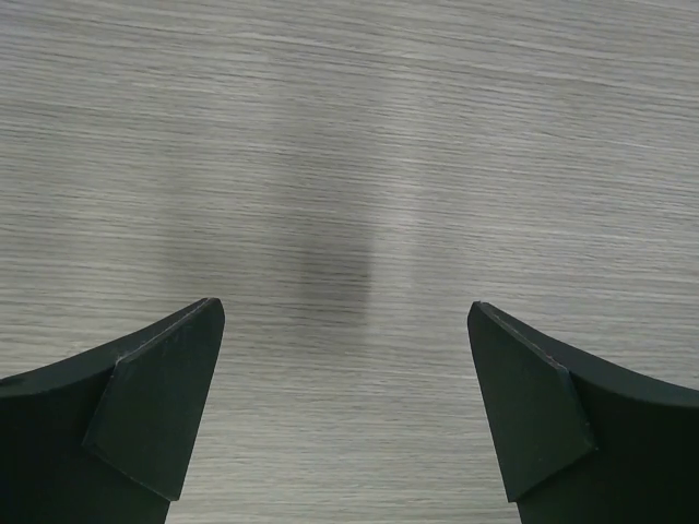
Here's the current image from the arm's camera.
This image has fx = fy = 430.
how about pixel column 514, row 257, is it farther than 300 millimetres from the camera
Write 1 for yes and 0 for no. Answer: 0
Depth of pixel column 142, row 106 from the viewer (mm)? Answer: 205 millimetres
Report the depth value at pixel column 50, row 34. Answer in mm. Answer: 197 millimetres
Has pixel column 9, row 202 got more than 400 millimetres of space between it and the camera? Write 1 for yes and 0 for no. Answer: 0
